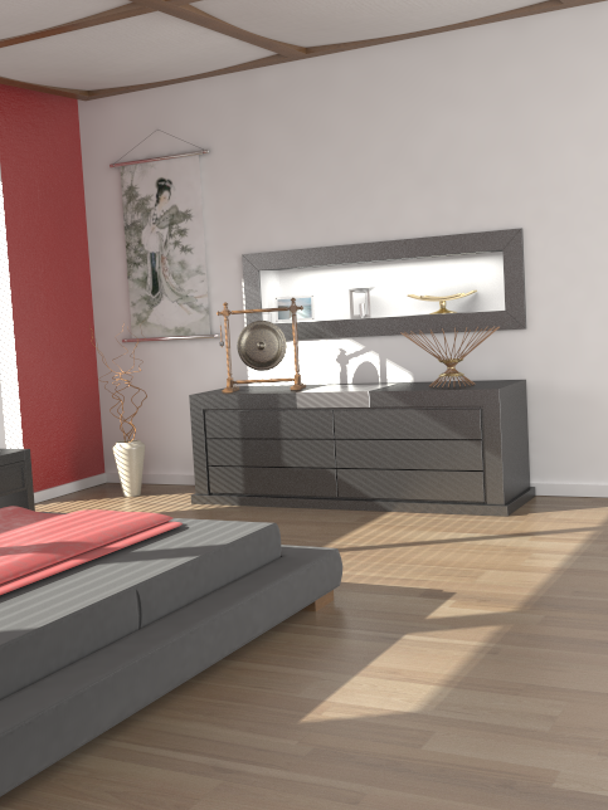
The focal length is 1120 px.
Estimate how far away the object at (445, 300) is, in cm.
604.2
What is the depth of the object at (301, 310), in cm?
648.7
